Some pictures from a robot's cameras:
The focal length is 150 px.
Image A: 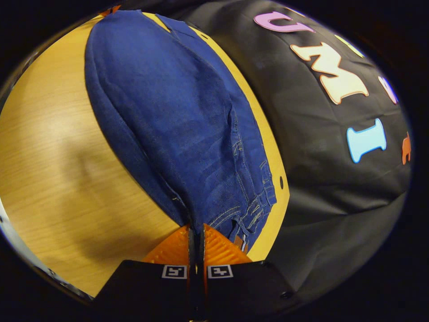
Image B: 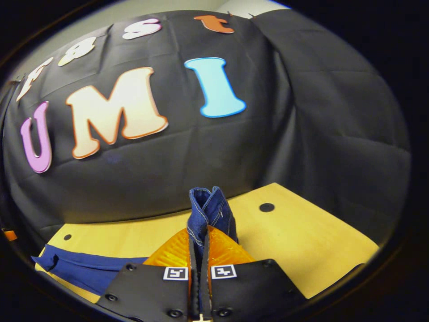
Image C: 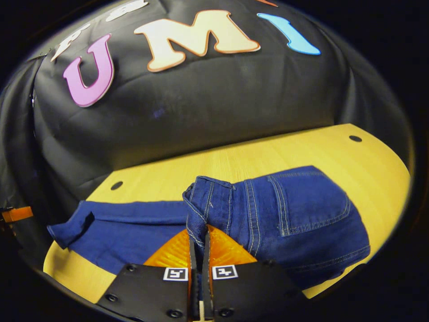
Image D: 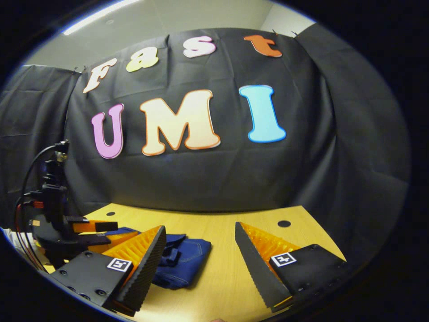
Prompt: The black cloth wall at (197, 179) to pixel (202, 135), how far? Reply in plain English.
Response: My estimate is 21.0 centimetres.

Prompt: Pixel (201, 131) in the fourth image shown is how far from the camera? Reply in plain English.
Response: 58.2 centimetres, roughly.

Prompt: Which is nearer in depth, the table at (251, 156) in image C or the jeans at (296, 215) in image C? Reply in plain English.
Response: The jeans is the nearer one.

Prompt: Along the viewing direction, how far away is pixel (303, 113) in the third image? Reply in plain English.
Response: It's about 40.1 centimetres away.

